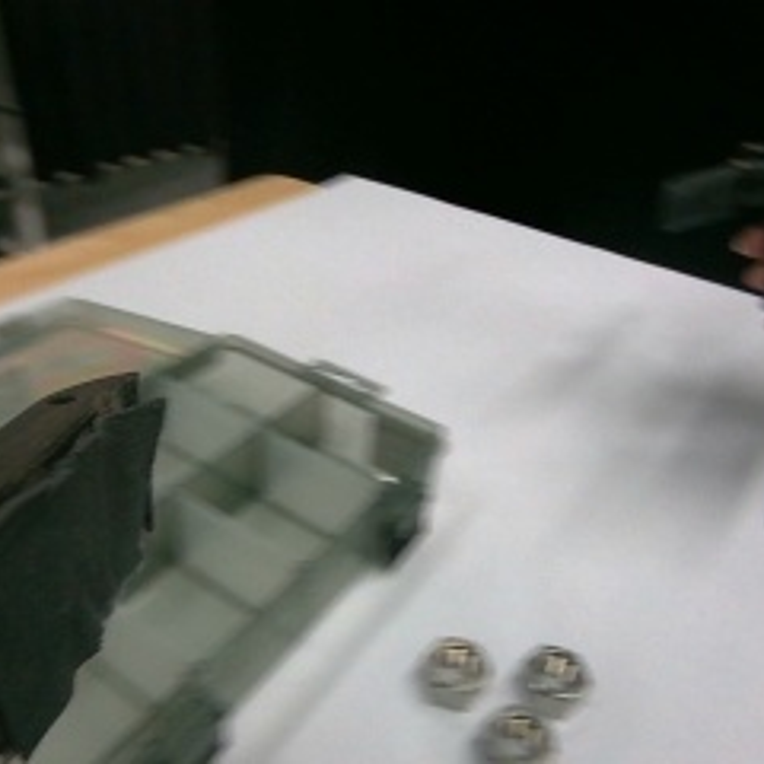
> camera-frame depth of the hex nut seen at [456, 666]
roughly 24 cm
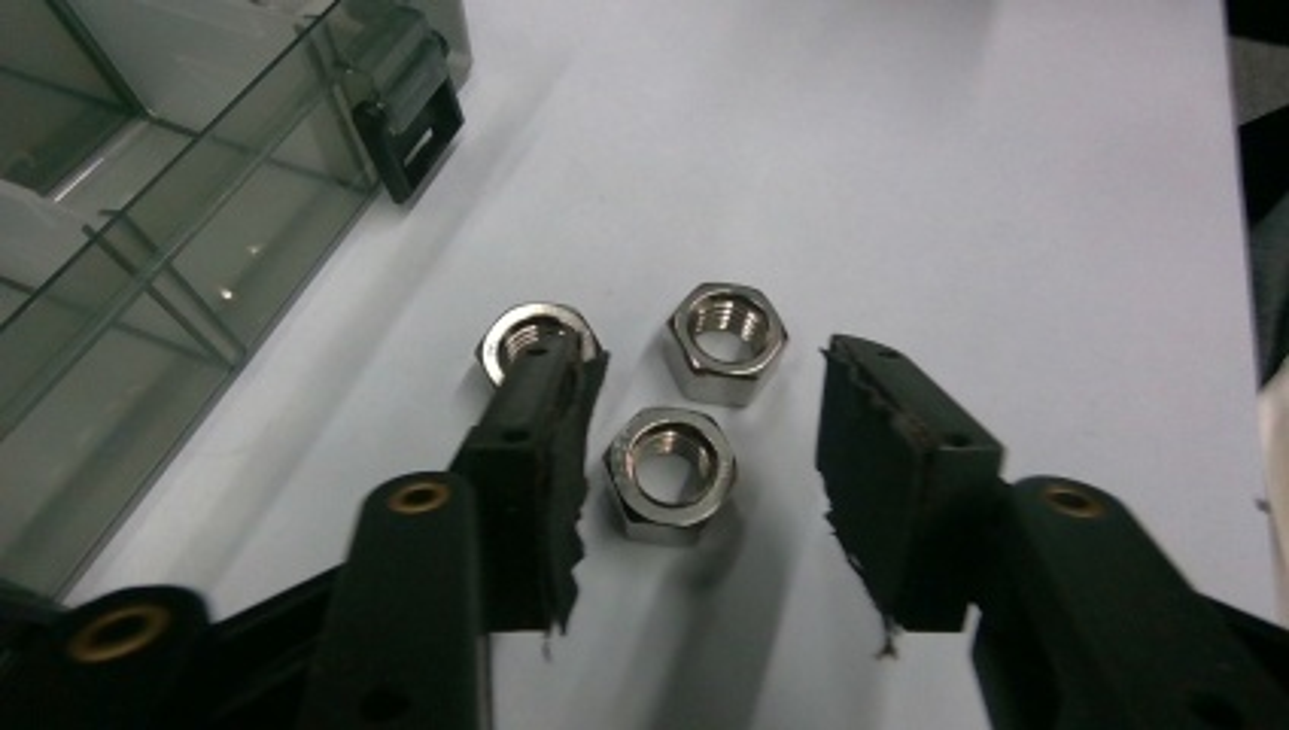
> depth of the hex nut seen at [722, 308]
roughly 13 cm
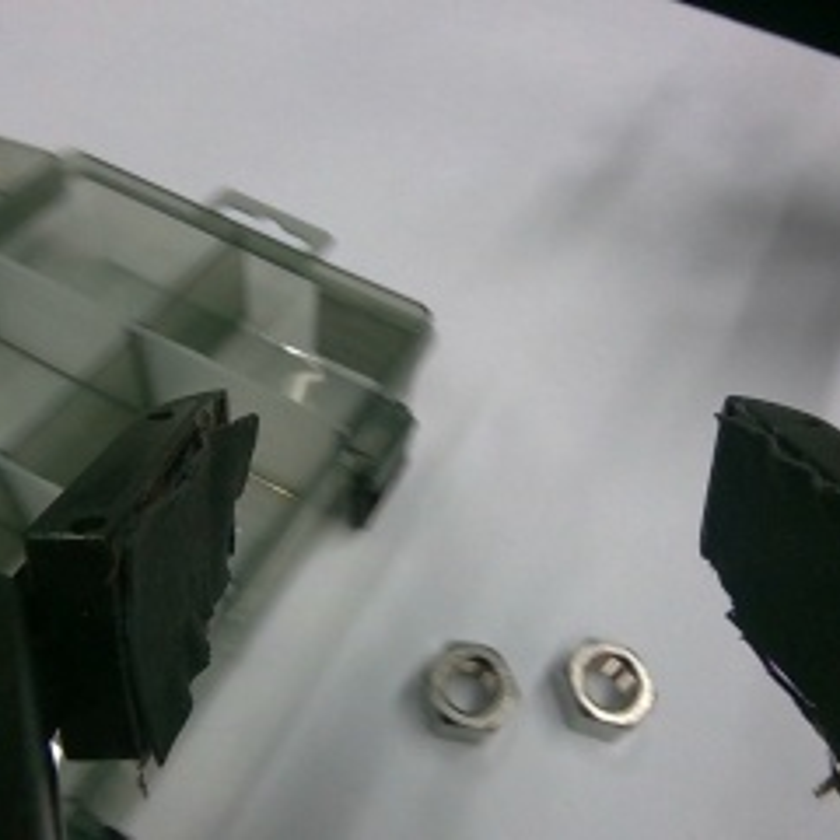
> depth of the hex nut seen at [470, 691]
roughly 19 cm
